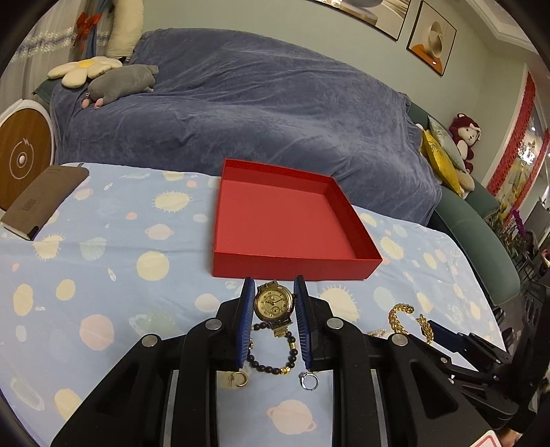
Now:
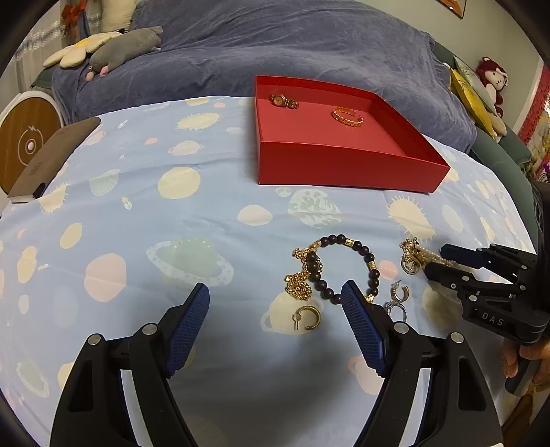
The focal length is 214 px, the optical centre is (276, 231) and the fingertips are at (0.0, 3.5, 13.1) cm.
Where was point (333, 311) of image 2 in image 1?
[257, 376]
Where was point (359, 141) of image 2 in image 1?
[304, 235]
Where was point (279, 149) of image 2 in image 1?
[229, 256]
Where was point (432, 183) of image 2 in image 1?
[366, 272]
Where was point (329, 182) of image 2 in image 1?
[269, 277]
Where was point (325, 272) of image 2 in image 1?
[254, 349]
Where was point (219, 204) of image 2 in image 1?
[181, 290]
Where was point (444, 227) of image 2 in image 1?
[372, 310]
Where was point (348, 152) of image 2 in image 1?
[285, 260]
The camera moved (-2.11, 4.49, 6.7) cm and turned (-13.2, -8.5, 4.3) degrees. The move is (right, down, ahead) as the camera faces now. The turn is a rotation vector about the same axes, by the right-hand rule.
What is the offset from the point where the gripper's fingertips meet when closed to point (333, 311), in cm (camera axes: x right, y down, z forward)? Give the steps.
Match in image 1: (257, 376)
Lens distortion: too large to triangulate
Estimated depth ≈ 14.2 cm
Right of the camera ≈ 4.1 cm
Down from the camera ≈ 5.8 cm
From the fingertips = (right, down, depth) - fingertips = (4.1, 5.8, 14.2) - (0.0, 3.5, 13.1) = (4.1, 2.3, 1.1) cm
Is that point where the fingertips would close? no
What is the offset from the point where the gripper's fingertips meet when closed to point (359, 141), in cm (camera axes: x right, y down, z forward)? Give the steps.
Match in image 1: (304, 235)
Lens distortion: too large to triangulate
Estimated depth ≈ 28.1 cm
Right of the camera ≈ 12.4 cm
Down from the camera ≈ -13.4 cm
From the fingertips = (right, down, depth) - fingertips = (12.4, -13.4, 28.1) - (0.0, 3.5, 13.1) = (12.4, -16.9, 15.0) cm
Is that point where the fingertips would close? no
